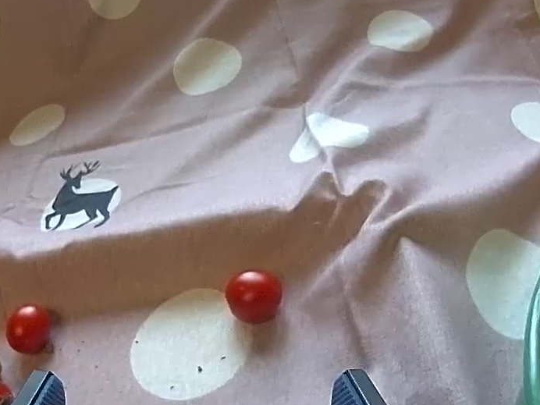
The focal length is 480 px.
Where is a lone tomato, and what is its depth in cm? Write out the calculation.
Location: (254, 296)
Edges: (225, 297), (282, 297)
Size in the image = 282 - 225 = 57 px
True size ≈ 2.9 cm
Distance = focal length * true size / size in the image = 480 * 2.9 / 57 = 24.4 cm
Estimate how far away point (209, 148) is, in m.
0.378
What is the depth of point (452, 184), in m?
0.267
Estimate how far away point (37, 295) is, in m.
0.289
